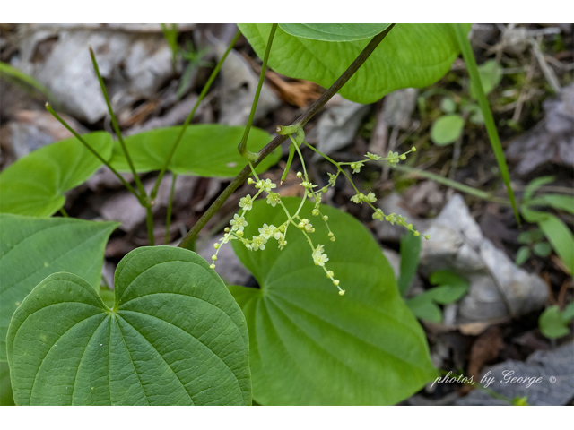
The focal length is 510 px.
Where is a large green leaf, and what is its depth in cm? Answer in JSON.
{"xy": [133, 338], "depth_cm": 13.9}
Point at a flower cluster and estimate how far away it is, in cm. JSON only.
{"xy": [316, 210], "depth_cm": 14.0}
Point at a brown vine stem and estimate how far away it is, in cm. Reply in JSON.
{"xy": [282, 139], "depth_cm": 14.4}
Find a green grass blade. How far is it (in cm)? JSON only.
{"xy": [485, 110], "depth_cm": 15.6}
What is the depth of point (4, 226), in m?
0.169
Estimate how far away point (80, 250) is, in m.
0.171
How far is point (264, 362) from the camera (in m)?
0.178
